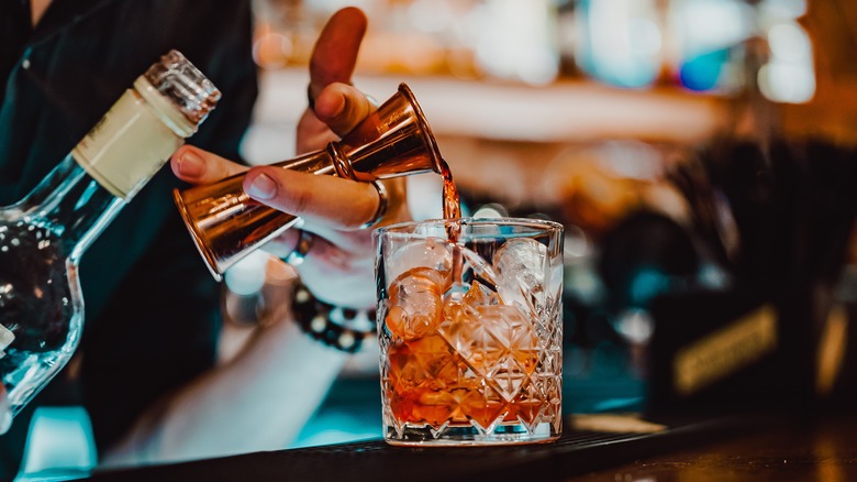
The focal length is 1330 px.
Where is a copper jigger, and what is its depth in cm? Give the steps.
Pixel: (344, 159)
Opposite edges: (192, 236), (427, 123)
Apparent size = √((427 − 192)² + (236 − 123)²) = 261 px
True size ≈ 11.2 cm
Depth = focal length × true size ÷ apparent size = 1330 × 11.2 ÷ 261 = 57.1 cm
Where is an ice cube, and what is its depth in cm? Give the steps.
Pixel: (522, 273)
Opposite edges: (516, 238), (527, 311)
Apparent size = √((527 − 516)² + (311 − 238)²) = 74 px
True size ≈ 3.1 cm
Depth = focal length × true size ÷ apparent size = 1330 × 3.1 ÷ 74 = 55.7 cm
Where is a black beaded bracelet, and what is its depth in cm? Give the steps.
Pixel: (332, 321)
Opposite edges: (291, 304), (371, 336)
Apparent size = √((371 − 291)² + (336 − 304)²) = 86 px
True size ≈ 5.1 cm
Depth = focal length × true size ÷ apparent size = 1330 × 5.1 ÷ 86 = 78.9 cm
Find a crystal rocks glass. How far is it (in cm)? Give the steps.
Pixel: (470, 330)
Opposite edges: (468, 218), (472, 445)
Apparent size = √((472 − 468)² + (445 − 218)²) = 227 px
True size ≈ 9.4 cm
Depth = focal length × true size ÷ apparent size = 1330 × 9.4 ÷ 227 = 55.1 cm
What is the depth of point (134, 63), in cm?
82.9
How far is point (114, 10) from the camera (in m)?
0.803
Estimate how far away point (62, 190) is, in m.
0.573
